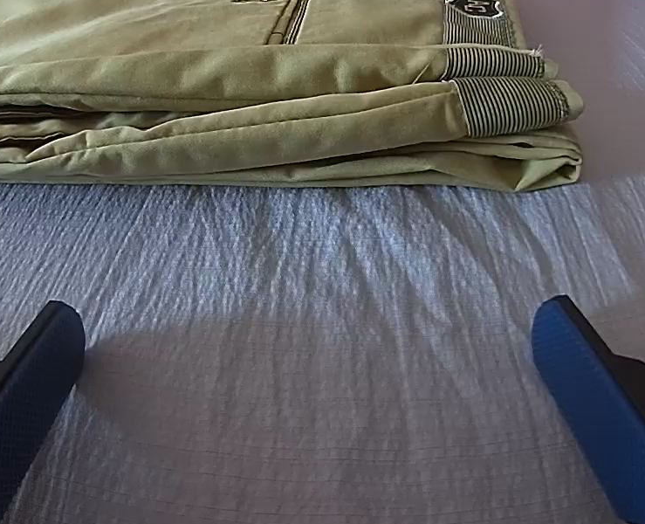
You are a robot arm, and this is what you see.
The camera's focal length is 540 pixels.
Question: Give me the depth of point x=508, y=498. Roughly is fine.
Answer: 10cm

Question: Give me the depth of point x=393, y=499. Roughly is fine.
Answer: 10cm

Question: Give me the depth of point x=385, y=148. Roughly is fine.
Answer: 15cm

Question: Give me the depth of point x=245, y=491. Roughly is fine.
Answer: 10cm

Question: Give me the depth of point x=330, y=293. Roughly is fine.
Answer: 14cm

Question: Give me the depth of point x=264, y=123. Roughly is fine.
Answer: 14cm

